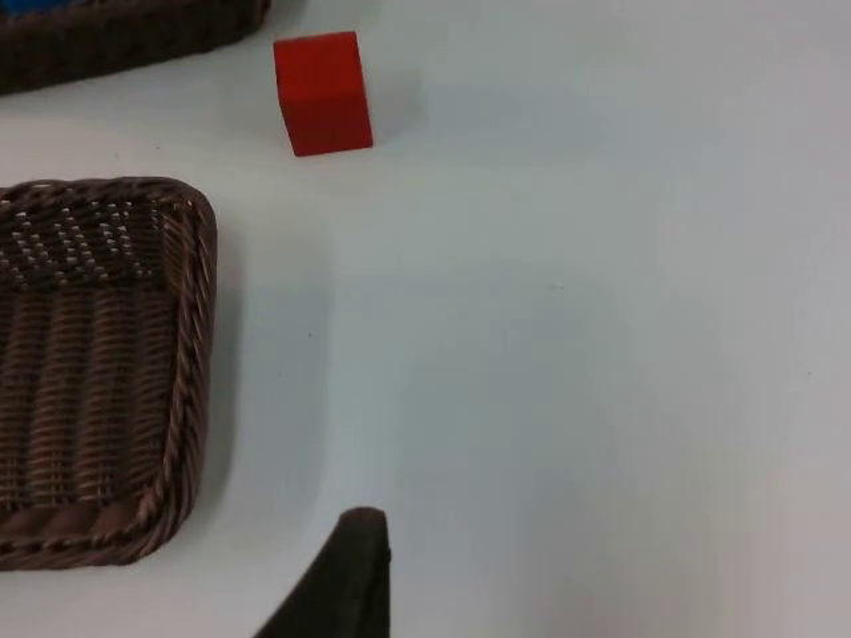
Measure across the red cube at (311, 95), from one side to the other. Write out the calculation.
Actual size ≈ 4.9 cm
Edges: (279, 100), (364, 87)
Apparent size = √((364 - 279)² + (100 - 87)²) = 86 px
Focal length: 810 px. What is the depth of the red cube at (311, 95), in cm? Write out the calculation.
Depth = focal length · actual size / apparent size = 810 · 4.9 / 86 = 46.2 cm
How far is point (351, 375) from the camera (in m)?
0.43
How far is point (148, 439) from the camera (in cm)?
41.0
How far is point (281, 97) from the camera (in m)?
0.46
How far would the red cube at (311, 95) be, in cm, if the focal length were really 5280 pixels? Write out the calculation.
Depth = focal length · actual size / apparent size = 5280 · 4.9 / 86 = 300.8 cm
